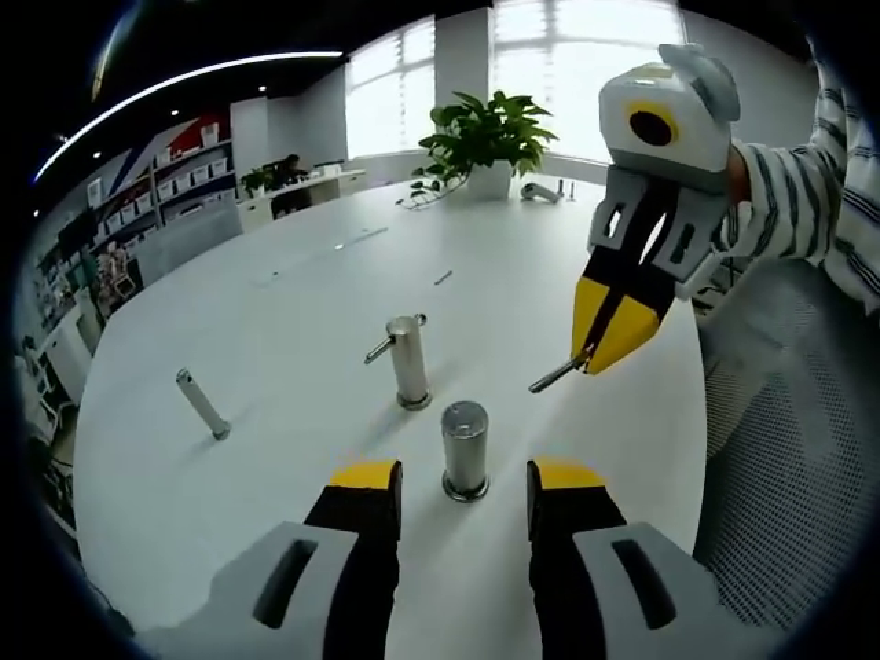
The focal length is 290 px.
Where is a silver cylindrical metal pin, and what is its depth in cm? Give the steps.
Pixel: (465, 418)
Opposite edges: (444, 451), (486, 451)
Size in the image = 486 - 444 = 42 px
Actual size ≈ 1.8 cm
Depth = focal length × actual size / size in the image = 290 × 1.8 / 42 = 12.4 cm
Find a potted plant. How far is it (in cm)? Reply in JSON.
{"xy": [490, 140], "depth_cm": 65.1}
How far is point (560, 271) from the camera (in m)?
0.385
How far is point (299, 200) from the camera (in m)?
3.094
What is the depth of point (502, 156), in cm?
69.1
